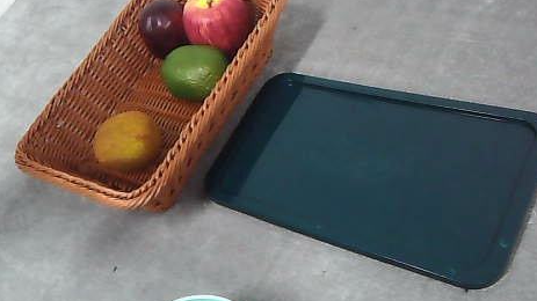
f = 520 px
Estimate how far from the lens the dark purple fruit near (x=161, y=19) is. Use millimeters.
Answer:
558
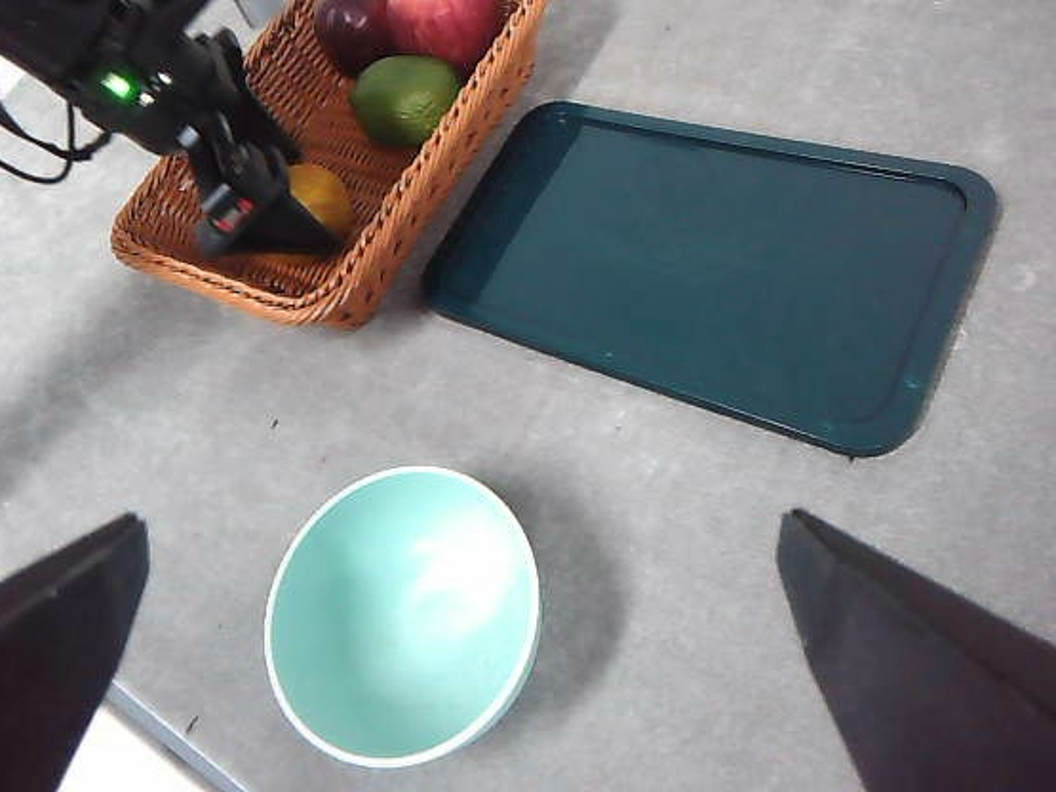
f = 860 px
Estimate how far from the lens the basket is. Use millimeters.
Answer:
469
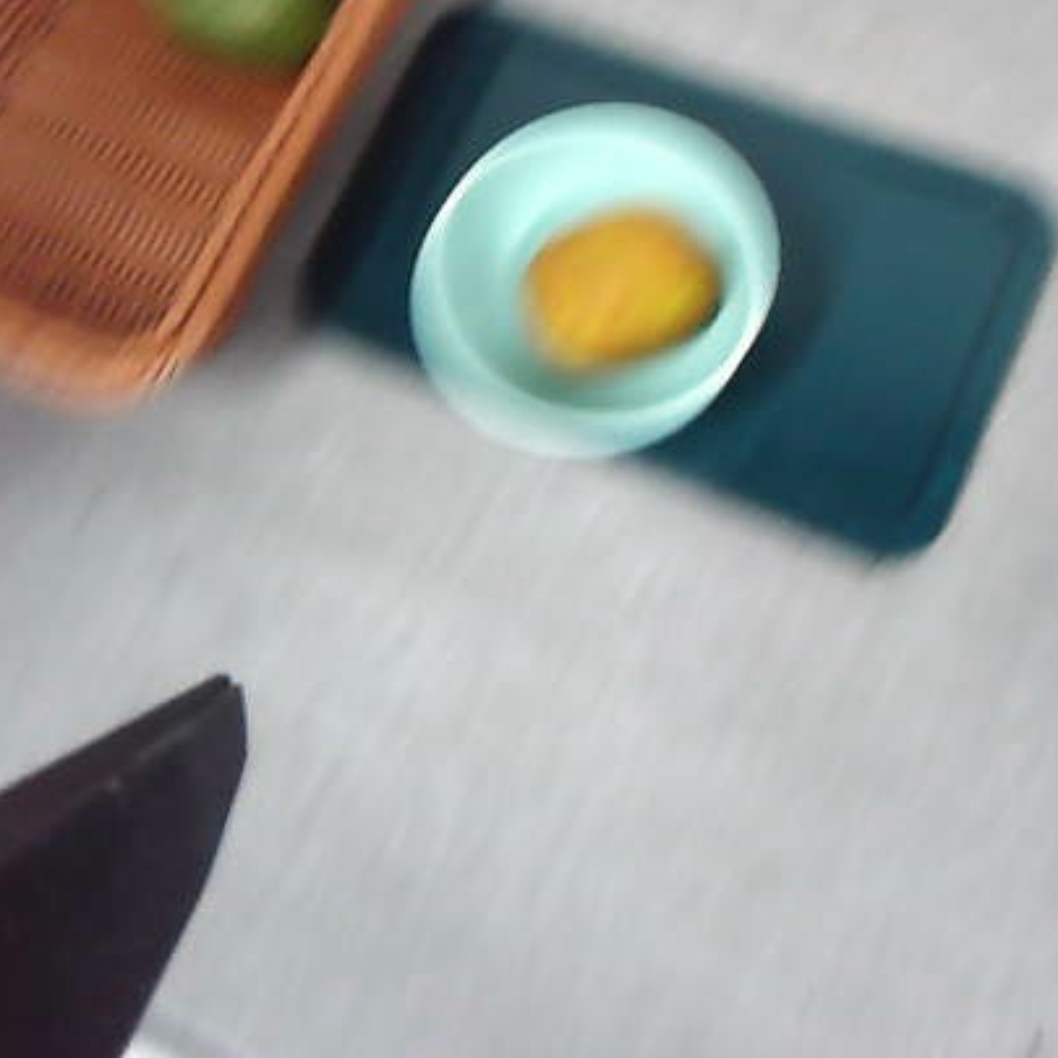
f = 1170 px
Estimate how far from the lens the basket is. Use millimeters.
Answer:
484
